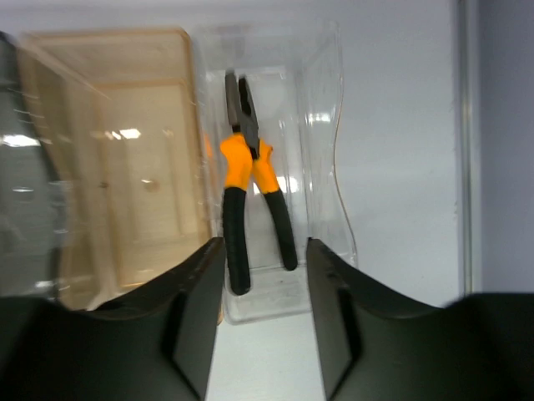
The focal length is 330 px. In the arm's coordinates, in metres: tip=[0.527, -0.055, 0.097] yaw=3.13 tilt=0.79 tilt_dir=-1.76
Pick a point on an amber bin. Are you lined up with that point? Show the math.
Amber bin: pixel (126, 150)
Spot straight below the gripper: (244, 218)
Gap right in the picture ≈ -0.081 m
Gap up in the picture ≈ 0.049 m
Picture right, in the arm's axes = (cos(yaw), sin(yaw)) = (cos(3.13), sin(3.13)) = (-1.000, 0.012)
Picture up, in the arm's axes = (-sin(yaw), cos(yaw)) = (-0.012, -1.000)
Move = gap right · picture right + gap up · picture up = -0.081 · (-1.000, 0.012) + 0.049 · (-0.012, -1.000) = (0.080, -0.050) m
New position = tip + move = (0.527, -0.055) + (0.080, -0.050) = (0.607, -0.105) m
Length of the move = √(0.080² + (-0.050)²) = 0.094 m
Lined up (within 0.02 m)? 0.094 ≥ 0.02, so no
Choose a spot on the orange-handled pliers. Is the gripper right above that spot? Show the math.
Orange-handled pliers: pixel (244, 163)
Spot straight below the gripper: (244, 218)
Gap right in the picture ≈ -0.004 m
Gap up in the picture ≈ 0.038 m
Picture right, in the arm's axes = (cos(yaw), sin(yaw)) = (cos(3.13), sin(3.13)) = (-1.000, 0.012)
Picture up, in the arm's axes = (-sin(yaw), cos(yaw)) = (-0.012, -1.000)
Move = gap right · picture right + gap up · picture up = -0.004 · (-1.000, 0.012) + 0.038 · (-0.012, -1.000) = (0.004, -0.038) m
New position = tip + move = (0.527, -0.055) + (0.004, -0.038) = (0.531, -0.093) m
Length of the move = √(0.004² + (-0.038)²) = 0.038 m
Lined up (within 0.02 m)? 0.038 ≥ 0.02, so no
